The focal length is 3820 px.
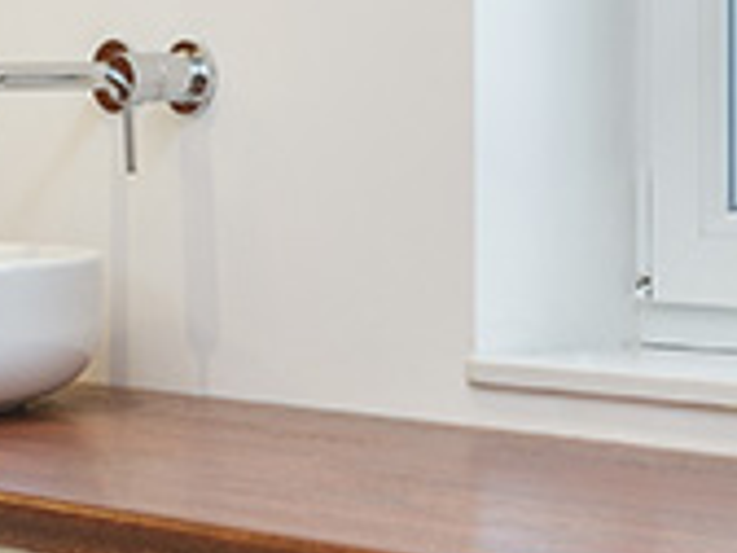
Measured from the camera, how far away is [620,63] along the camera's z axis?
7.75 ft

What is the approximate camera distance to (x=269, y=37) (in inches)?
92.4

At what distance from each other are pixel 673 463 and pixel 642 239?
0.37 meters

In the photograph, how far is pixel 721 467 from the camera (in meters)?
2.00

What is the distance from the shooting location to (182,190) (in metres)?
2.43

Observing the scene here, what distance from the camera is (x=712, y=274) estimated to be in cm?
235

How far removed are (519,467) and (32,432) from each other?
331mm

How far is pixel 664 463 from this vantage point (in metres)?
2.02

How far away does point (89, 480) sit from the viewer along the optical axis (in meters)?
1.94

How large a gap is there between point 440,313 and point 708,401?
214 mm

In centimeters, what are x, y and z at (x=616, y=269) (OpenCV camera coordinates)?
(15, 0, 236)

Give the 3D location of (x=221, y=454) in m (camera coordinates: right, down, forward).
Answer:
(-0.08, 0.10, 2.06)

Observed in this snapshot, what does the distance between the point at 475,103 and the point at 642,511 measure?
465mm

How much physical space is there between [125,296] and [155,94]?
17cm

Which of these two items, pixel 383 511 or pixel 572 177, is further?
pixel 572 177

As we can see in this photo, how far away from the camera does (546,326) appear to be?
2.28m

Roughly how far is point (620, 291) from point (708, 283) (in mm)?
55

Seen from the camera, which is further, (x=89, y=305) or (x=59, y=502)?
(x=89, y=305)

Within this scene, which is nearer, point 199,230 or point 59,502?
point 59,502

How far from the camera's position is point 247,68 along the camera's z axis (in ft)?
7.78

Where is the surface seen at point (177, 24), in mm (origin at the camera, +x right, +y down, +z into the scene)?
(-122, -160, 2420)
